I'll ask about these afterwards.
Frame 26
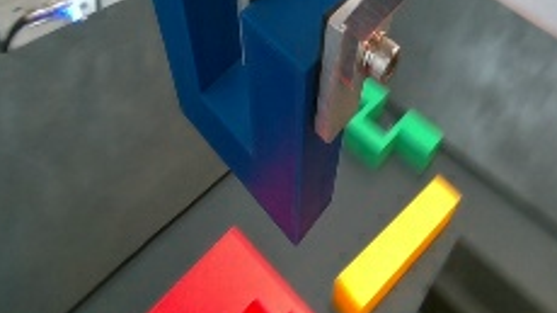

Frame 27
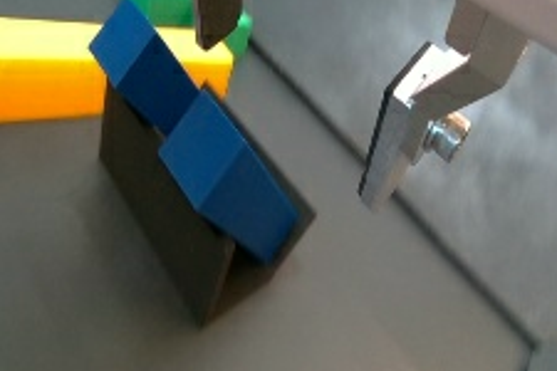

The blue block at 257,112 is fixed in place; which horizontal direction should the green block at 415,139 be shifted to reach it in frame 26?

left

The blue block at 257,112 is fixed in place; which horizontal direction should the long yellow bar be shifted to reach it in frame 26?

left

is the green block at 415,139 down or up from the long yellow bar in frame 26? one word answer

up

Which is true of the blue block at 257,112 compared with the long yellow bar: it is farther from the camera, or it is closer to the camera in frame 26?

closer

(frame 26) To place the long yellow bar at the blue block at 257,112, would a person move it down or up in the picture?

up

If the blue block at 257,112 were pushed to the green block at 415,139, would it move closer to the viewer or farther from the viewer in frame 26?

farther

